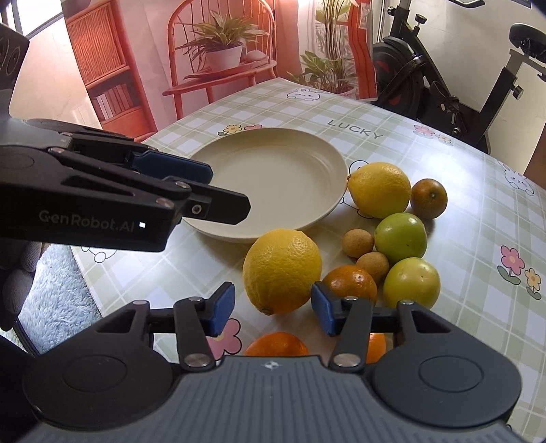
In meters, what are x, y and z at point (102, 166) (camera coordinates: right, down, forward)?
(-0.067, -0.023, 0.083)

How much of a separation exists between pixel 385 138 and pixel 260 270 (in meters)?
0.318

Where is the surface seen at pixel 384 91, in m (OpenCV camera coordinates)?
(0.564, -0.667, 1.057)

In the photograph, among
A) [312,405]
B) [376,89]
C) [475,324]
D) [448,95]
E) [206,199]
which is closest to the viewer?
[312,405]

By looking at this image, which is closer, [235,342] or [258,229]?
[235,342]

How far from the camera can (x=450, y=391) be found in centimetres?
3.5

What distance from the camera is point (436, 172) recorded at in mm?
290

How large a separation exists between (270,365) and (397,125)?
17.48 inches

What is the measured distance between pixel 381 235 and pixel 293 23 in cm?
98.7

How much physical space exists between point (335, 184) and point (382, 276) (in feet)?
0.363

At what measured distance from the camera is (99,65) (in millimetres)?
581

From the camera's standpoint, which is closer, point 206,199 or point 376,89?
point 206,199

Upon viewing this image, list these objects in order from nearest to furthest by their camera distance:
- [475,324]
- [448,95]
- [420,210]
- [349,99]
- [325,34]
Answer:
[475,324] < [420,210] < [349,99] < [448,95] < [325,34]

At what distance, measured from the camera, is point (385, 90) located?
3.435ft

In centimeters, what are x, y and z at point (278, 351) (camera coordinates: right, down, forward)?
(0.4, 7.6, 13.9)

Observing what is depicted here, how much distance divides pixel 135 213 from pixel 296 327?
150 mm

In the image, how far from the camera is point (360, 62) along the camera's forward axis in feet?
3.179

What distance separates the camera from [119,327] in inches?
2.72

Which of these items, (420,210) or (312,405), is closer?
(312,405)

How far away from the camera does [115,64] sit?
0.605 meters

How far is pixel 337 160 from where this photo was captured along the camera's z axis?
0.273m

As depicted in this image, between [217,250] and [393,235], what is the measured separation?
0.518ft

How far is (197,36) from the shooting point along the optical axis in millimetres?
662
